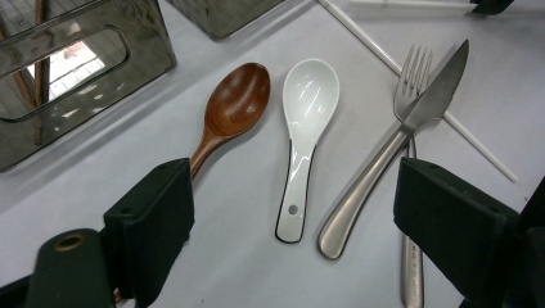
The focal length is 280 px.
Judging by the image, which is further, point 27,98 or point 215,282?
point 27,98

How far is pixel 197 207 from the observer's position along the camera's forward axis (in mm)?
185

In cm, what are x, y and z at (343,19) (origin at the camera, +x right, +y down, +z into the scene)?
(6.7, -12.7, 26.1)

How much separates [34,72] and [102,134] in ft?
0.25

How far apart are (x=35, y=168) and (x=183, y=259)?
122 millimetres

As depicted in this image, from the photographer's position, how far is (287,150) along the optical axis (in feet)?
0.67

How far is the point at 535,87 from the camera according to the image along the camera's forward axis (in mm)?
242

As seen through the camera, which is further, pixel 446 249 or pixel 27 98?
pixel 27 98

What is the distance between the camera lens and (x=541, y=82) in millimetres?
244

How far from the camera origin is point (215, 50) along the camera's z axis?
0.24 meters

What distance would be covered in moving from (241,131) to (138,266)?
141mm

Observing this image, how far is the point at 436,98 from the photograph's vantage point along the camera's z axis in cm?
22.0

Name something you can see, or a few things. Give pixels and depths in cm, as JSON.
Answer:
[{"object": "wooden spoon", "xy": [234, 107], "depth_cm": 20.2}, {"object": "fork", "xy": [410, 71], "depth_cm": 24.2}, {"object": "knife", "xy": [386, 159], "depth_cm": 20.2}, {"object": "white ceramic spoon", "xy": [309, 102], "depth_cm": 20.9}]

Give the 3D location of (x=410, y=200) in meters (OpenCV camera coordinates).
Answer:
(0.045, 0.015, 0.090)

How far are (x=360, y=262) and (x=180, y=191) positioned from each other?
13.4 centimetres

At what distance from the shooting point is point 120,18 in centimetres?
16.8

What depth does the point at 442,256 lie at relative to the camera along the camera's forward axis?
7.8 centimetres

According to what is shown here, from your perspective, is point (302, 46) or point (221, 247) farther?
point (302, 46)
